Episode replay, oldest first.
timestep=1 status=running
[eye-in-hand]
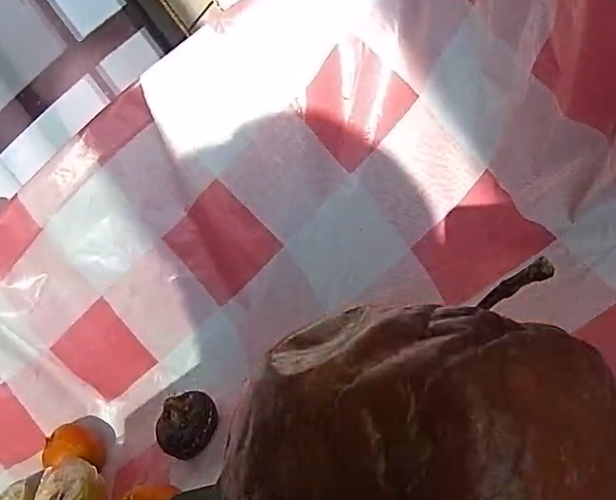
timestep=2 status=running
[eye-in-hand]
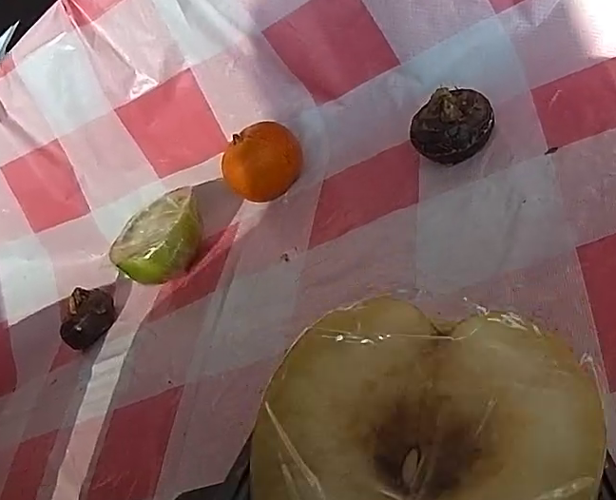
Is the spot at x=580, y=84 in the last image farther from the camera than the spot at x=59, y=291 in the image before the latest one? Nope
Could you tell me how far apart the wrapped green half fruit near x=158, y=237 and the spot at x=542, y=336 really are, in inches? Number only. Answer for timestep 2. 9.7
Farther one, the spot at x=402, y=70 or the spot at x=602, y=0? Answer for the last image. spot at x=402, y=70
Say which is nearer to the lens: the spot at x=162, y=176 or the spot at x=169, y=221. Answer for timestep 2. spot at x=169, y=221
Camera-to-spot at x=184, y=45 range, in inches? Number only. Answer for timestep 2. 12.4
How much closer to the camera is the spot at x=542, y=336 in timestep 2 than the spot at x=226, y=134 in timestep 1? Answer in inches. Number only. 9.0
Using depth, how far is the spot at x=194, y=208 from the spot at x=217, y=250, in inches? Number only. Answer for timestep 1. 1.1
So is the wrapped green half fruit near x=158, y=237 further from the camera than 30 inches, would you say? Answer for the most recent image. Nope
